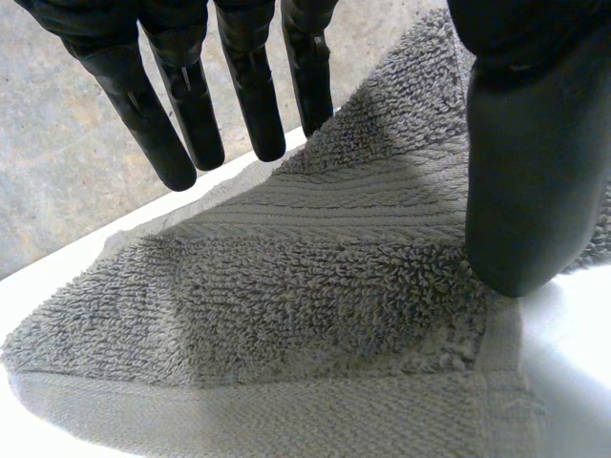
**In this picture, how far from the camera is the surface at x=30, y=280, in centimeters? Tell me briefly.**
The depth of the surface at x=30, y=280 is 46.9 cm.

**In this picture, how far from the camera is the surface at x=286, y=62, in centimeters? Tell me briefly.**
The depth of the surface at x=286, y=62 is 56.6 cm.

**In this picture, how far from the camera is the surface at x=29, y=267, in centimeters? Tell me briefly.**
The depth of the surface at x=29, y=267 is 52.6 cm.

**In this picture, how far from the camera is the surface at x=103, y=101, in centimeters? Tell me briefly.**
The depth of the surface at x=103, y=101 is 51.2 cm.

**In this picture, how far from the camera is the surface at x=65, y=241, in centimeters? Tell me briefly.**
The depth of the surface at x=65, y=241 is 54.7 cm.

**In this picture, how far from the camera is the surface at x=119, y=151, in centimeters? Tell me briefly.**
The depth of the surface at x=119, y=151 is 53.5 cm.

